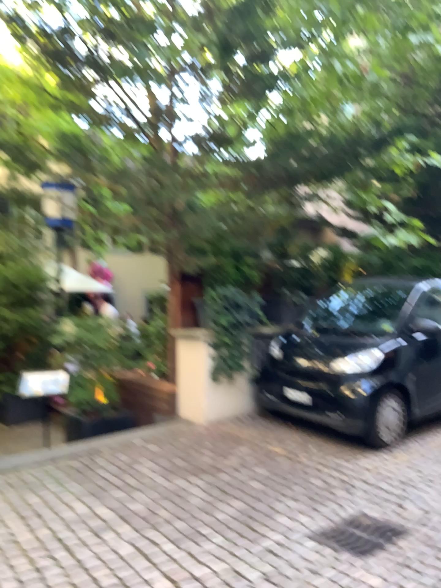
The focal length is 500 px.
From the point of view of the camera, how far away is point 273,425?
4.75 m

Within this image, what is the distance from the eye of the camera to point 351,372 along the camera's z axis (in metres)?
4.36

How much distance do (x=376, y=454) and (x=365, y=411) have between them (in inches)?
14.1

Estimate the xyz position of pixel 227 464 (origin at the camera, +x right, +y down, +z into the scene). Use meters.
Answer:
(0.06, 1.40, 3.93)

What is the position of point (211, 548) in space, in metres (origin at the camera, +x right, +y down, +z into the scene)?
(-0.05, 1.43, 2.71)

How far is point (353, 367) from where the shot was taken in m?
4.37

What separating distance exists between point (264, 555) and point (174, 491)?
998 millimetres

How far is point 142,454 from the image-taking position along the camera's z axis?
4.02 metres

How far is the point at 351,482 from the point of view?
363 cm

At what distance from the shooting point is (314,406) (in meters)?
4.49

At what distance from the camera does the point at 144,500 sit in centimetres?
331

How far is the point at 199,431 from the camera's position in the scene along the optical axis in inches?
176

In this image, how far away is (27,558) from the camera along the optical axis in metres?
2.53

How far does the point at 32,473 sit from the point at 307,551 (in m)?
2.19

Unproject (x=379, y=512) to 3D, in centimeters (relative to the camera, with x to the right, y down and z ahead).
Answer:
(103, 146, 321)
